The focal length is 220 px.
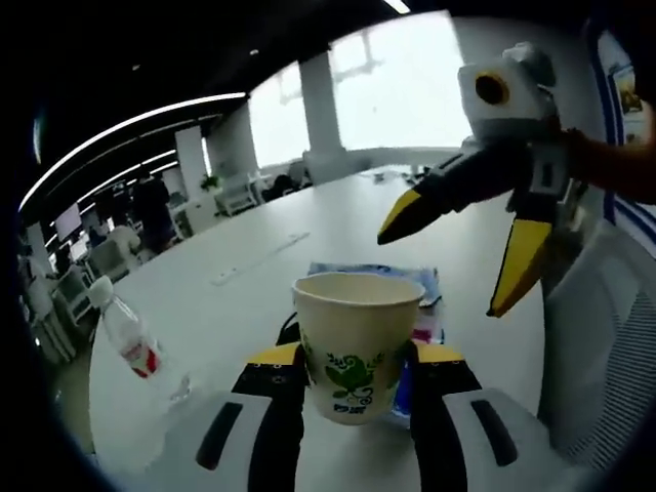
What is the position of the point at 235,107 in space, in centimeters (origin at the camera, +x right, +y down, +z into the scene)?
(-262.7, -333.5, 365.6)

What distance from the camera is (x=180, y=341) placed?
0.870 feet

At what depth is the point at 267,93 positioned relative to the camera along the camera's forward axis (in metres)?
3.030

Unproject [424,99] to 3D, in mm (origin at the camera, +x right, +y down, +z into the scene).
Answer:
(824, -1675, 1860)

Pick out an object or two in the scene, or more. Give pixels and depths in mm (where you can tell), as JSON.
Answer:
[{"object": "white tabletop", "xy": [256, 287], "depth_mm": 394}, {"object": "red label", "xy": [151, 361]}]

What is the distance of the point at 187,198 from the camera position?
4116 millimetres

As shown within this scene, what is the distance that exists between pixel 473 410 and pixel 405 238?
1.561 feet

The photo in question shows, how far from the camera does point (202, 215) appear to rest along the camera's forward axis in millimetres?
2502

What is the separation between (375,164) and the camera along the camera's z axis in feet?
8.603

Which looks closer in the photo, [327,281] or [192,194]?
[327,281]

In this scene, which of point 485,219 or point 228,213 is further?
point 228,213

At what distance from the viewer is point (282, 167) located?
3.527m

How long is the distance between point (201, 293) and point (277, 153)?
385.2 cm

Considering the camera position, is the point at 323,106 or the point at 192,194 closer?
the point at 323,106

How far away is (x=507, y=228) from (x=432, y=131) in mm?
2055

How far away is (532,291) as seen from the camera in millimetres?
262

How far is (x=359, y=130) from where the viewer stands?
2.512 m

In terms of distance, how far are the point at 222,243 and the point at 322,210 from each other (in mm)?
379
